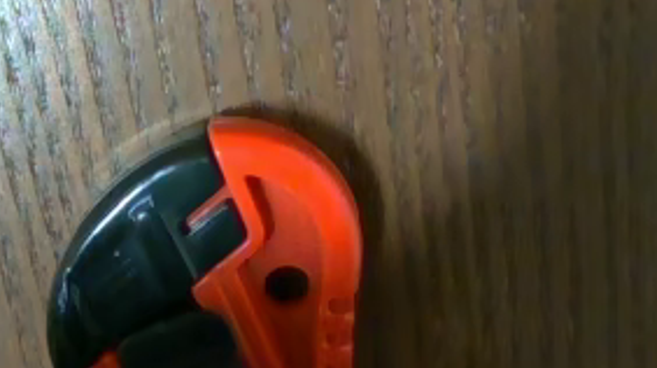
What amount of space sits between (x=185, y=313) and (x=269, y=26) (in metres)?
0.033

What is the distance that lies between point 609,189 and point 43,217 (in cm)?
6.7

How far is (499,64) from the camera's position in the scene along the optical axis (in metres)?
0.087

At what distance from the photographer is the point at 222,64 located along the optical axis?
82mm

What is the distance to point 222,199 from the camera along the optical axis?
0.080 m

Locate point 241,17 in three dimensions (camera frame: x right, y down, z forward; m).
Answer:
(-0.010, -0.018, 0.081)

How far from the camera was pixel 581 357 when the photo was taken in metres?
0.101

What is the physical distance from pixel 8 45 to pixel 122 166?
0.058 feet

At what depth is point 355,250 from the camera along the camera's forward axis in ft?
0.274

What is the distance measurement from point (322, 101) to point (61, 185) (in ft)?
0.102

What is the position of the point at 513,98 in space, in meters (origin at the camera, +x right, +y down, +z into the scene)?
(0.021, -0.010, 0.088)

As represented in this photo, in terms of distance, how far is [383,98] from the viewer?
0.283 feet

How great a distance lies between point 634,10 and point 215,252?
54 mm

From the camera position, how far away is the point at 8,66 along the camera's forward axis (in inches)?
3.13

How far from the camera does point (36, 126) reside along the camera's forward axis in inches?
3.23

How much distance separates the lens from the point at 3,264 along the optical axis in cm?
8.7

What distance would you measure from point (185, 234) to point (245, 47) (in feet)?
0.070

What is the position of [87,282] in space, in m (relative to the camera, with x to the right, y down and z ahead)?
(-0.027, 0.011, 0.082)
